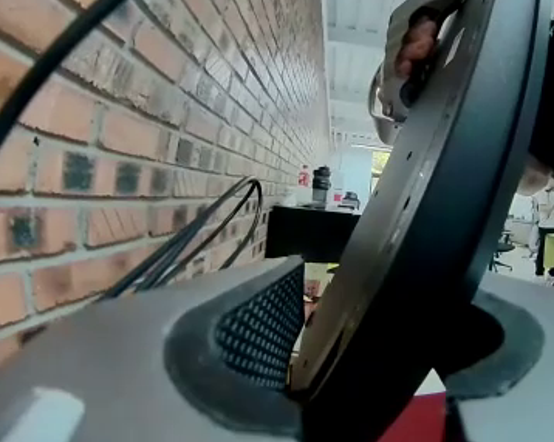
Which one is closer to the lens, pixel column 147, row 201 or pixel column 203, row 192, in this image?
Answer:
Pixel column 147, row 201.
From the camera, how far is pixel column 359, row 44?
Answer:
Approx. 193.2 cm.
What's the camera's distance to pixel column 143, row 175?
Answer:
Approx. 35.1 cm.
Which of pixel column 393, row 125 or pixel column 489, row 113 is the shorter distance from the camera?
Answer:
Pixel column 489, row 113.
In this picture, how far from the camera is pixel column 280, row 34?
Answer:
Approx. 69.7 cm.
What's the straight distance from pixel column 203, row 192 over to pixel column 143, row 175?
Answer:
Approx. 18.5 cm.
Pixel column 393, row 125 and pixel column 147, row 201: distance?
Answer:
Approx. 36.6 cm.
